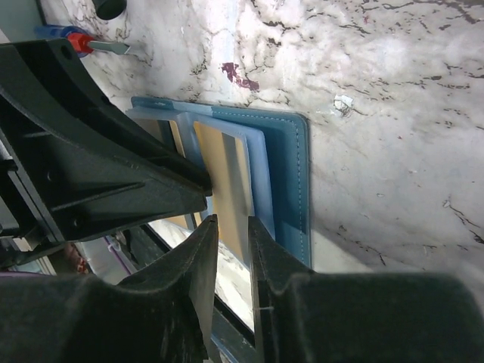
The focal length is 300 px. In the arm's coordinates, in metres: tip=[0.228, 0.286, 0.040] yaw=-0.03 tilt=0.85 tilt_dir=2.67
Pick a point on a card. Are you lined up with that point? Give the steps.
Card: at (223, 167)
Going straight down, the gripper lands at: (251, 211)
Offset right in the picture ≈ -0.023 m
Offset up in the picture ≈ 0.017 m
Picture right, in the arm's axes = (cos(yaw), sin(yaw)) = (cos(-0.03), sin(-0.03)) = (1.000, -0.030)
Picture up, in the arm's axes = (-sin(yaw), cos(yaw)) = (0.030, 1.000)
Move = offset right × picture right + offset up × picture up = -0.023 × (1.000, -0.030) + 0.017 × (0.030, 1.000) = (-0.022, 0.018) m
Goal = tip + move = (0.228, 0.286) + (-0.022, 0.018) = (0.206, 0.304) m
Length of the move = √((-0.022)² + 0.018²) = 0.028 m
Lined up (within 0.02 m)? 0.028 ≥ 0.02, so no
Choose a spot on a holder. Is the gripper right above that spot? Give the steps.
Holder: at (291, 174)
Going straight down, the gripper lands at: (251, 211)
Offset right in the picture ≈ 0.016 m
Offset up in the picture ≈ 0.024 m
Picture right, in the arm's axes = (cos(yaw), sin(yaw)) = (cos(-0.03), sin(-0.03)) = (1.000, -0.030)
Picture up, in the arm's axes = (-sin(yaw), cos(yaw)) = (0.030, 1.000)
Move = offset right × picture right + offset up × picture up = 0.016 × (1.000, -0.030) + 0.024 × (0.030, 1.000) = (0.017, 0.024) m
Goal = tip + move = (0.228, 0.286) + (0.017, 0.024) = (0.245, 0.310) m
Length of the move = √(0.017² + 0.024²) = 0.029 m
Lined up (within 0.02 m)? 0.029 ≥ 0.02, so no
